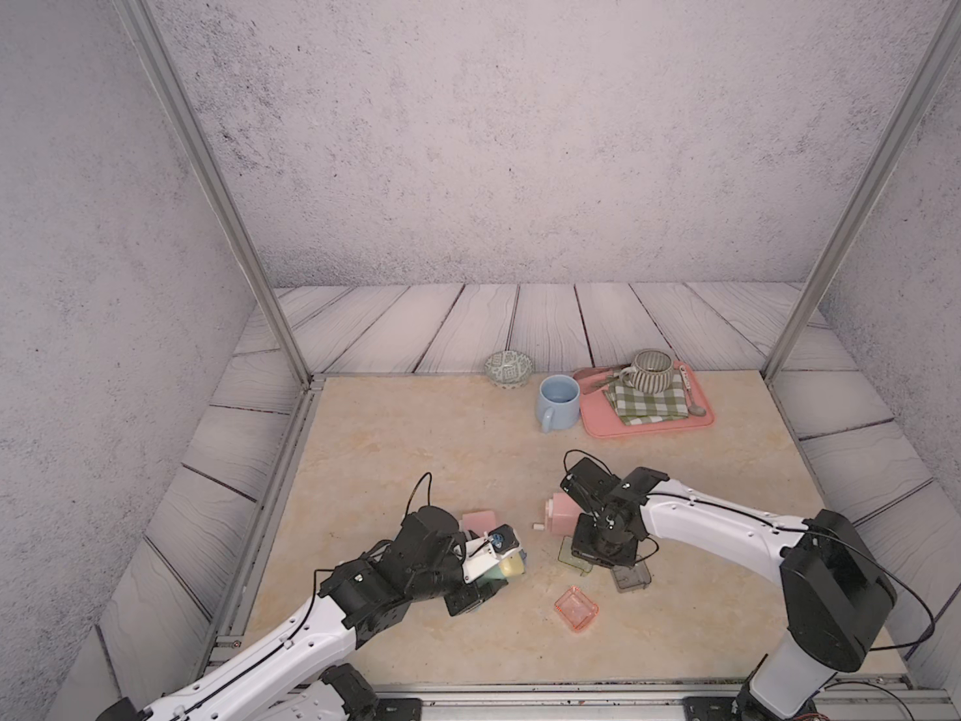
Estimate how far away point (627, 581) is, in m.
0.894
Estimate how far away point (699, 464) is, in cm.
105.9
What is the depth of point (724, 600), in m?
0.873
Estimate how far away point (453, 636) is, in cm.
83.8
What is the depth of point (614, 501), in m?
0.635
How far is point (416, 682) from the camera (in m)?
0.793
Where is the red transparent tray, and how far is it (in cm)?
(573, 604), 87.0 cm
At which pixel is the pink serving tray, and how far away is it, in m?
(598, 419), 1.140 m
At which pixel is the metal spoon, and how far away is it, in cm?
(696, 411), 114.4 cm
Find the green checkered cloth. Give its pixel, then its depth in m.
(632, 407), 1.147 m
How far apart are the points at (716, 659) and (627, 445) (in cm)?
44.6
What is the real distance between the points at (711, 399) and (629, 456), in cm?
26.9
